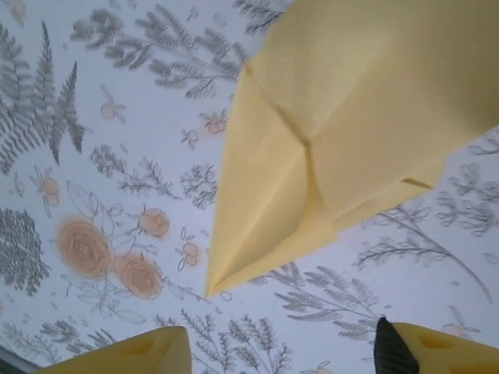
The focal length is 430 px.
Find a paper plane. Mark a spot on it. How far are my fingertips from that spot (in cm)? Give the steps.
Where the fingertips would meet: at (286, 343), depth: about 9.3 cm
Paper plane: at (387, 85), depth: about 16.1 cm
Ahead = object depth - fingertip depth = 16.1 - 9.3 = 6.8 cm
Right of the fingertips: about 3.9 cm
Down from the fingertips: about -7.2 cm
Straight-line distance = sqrt(ahead^2 + right^2 + down^2) = sqrt(6.8^2 + 3.9^2 + (-7.2)^2) = 10.6 cm
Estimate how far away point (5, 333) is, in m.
0.308
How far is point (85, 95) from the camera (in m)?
0.230
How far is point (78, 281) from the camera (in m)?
0.270
